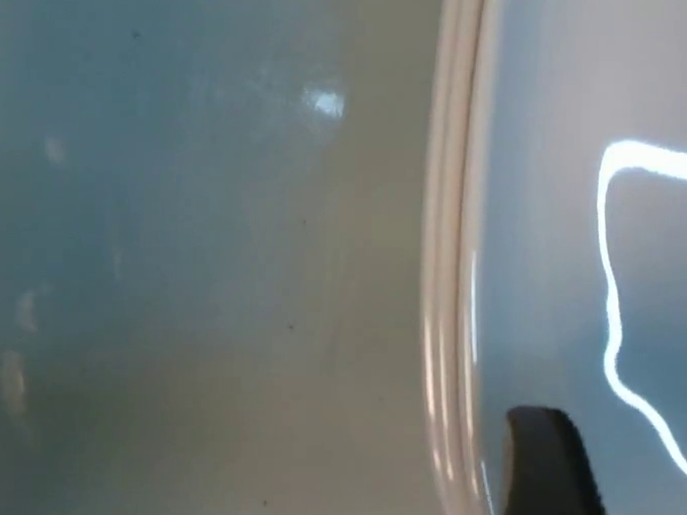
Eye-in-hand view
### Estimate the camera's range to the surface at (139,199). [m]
The depth is 0.157 meters.

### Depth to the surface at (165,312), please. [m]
0.160 meters.

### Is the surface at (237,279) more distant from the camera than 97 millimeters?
Yes

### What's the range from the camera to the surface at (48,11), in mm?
Somewhere near 149 millimeters.

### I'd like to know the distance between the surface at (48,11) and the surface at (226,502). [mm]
90 millimeters

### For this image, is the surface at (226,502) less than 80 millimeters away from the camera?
No

